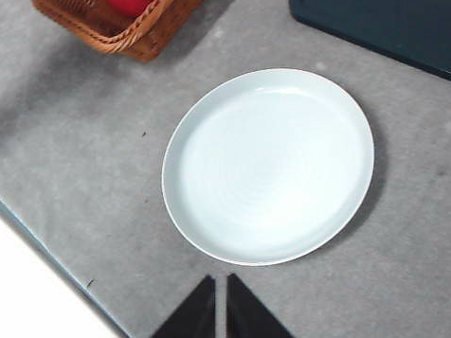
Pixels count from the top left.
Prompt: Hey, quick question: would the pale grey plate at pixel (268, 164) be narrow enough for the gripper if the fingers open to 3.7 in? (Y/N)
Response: N

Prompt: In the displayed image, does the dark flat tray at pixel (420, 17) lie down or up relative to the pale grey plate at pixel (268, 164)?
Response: up

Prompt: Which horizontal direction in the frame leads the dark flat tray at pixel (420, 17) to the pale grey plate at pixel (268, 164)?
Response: left

